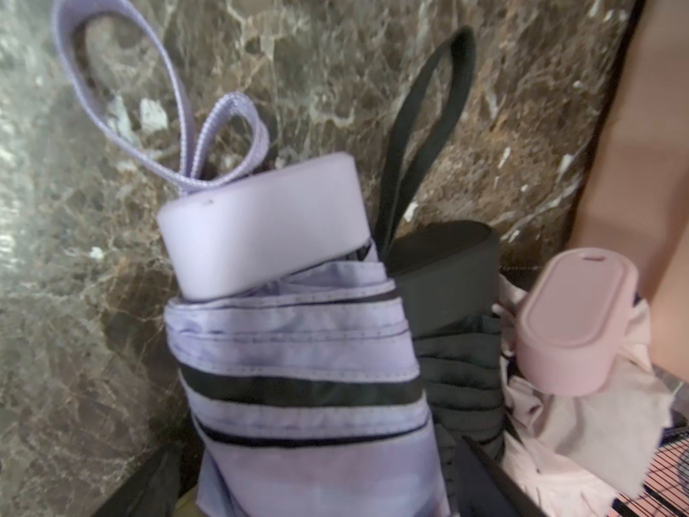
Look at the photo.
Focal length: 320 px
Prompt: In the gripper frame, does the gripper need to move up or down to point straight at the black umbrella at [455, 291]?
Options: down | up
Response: up

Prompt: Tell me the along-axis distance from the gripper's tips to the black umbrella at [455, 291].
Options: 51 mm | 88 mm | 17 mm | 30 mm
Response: 30 mm

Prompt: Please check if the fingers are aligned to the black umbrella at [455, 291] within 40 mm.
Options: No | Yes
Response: No

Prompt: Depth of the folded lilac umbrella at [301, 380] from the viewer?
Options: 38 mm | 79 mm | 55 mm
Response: 79 mm

